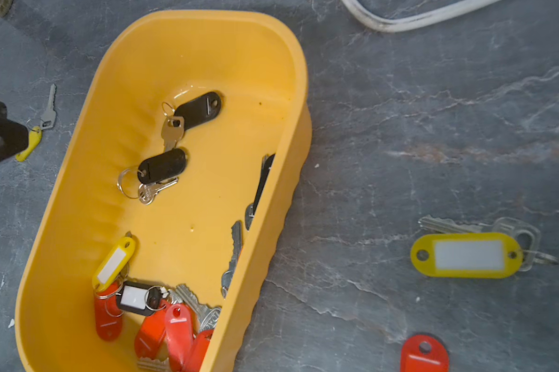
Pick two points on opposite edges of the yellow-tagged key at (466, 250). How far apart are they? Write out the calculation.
Physical size ≈ 2.1 cm
Edge pixels: (466, 234), (466, 277)
Apparent size = 277 − 234 = 43 px
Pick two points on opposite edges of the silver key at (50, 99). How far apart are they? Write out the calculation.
Physical size ≈ 5.2 cm
Edge pixels: (47, 129), (52, 83)
Apparent size = √((52 − 47)² + (129 − 83)²) = 46 px
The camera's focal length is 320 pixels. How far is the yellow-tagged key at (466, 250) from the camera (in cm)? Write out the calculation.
Depth = focal length × physical size / apparent size = 320 × 2.1 / 43 = 15.6 cm
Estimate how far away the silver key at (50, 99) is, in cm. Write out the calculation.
Depth = focal length × physical size / apparent size = 320 × 5.2 / 46 = 36.2 cm
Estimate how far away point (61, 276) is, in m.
0.24
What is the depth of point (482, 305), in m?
0.16
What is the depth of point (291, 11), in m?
0.24
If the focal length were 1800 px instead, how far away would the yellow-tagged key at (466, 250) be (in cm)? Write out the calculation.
Depth = focal length × physical size / apparent size = 1800 × 2.1 / 43 = 87.9 cm
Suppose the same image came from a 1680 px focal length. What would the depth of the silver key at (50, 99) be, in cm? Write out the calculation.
Depth = focal length × physical size / apparent size = 1680 × 5.2 / 46 = 189.9 cm
